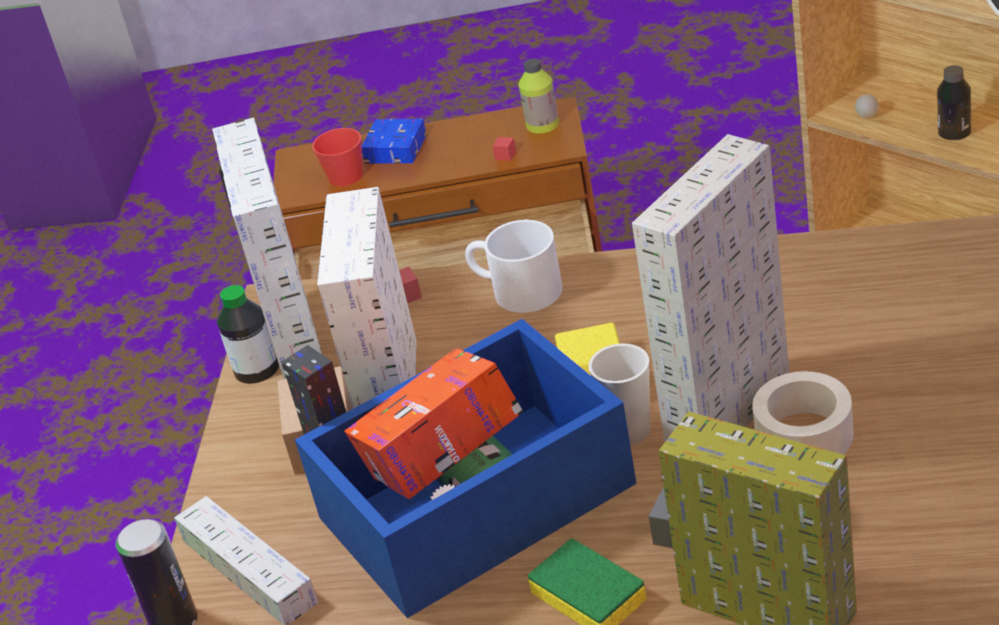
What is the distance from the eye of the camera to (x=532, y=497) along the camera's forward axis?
75.44 inches

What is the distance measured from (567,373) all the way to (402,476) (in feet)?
0.751

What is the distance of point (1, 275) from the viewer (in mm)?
3990

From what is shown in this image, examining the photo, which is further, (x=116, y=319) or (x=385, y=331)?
(x=116, y=319)

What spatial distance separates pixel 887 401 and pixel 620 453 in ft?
1.050

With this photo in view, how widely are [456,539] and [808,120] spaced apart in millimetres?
1321

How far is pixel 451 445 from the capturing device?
1.907 metres

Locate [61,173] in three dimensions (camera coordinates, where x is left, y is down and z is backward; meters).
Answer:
(0.977, -0.311, -4.021)

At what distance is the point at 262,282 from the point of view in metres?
2.088

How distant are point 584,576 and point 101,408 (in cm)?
190.6

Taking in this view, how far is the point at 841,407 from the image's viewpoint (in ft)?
6.463

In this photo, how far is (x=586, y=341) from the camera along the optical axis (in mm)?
2150

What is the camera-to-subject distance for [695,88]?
13.531ft

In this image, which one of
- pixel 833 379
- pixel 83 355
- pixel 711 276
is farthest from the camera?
pixel 83 355

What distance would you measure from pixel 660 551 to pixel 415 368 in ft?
1.491

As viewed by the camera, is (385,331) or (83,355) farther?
(83,355)

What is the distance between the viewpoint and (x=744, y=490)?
5.526 feet

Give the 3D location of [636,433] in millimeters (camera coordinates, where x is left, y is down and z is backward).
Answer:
(-155, 136, -2039)

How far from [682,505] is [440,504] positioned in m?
0.258

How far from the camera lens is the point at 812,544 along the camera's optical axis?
1.677 metres

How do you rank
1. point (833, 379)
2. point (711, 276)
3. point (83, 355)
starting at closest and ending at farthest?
point (711, 276) < point (833, 379) < point (83, 355)

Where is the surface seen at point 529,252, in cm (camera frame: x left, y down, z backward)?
(-3.9, -7.7, -232.2)
